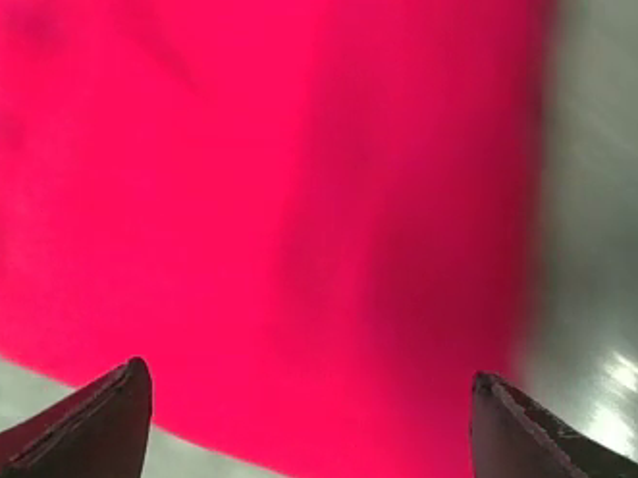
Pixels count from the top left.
The arm's lateral step to align the jaws with the hemmed red cloth at pixel [176, 99] is 54 mm to the left.
The depth at the hemmed red cloth at pixel [176, 99] is 269 mm.
